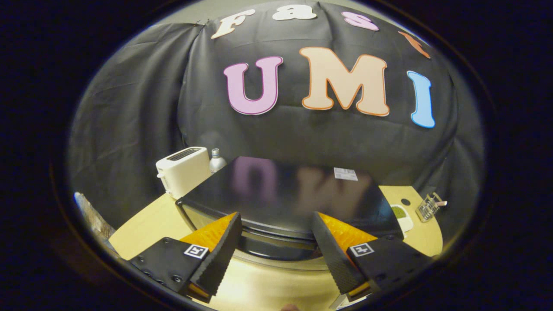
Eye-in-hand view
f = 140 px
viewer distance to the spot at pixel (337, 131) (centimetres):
51.0
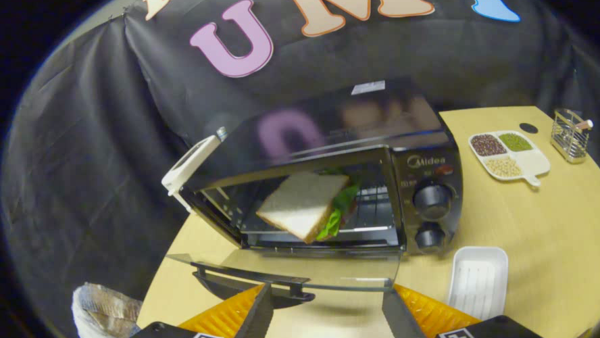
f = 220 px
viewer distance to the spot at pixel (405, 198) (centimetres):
17.7
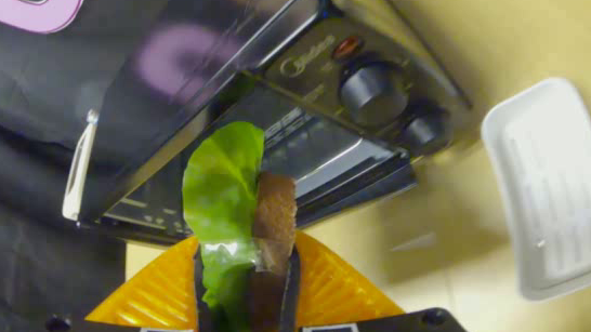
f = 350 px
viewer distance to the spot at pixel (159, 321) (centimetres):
8.4
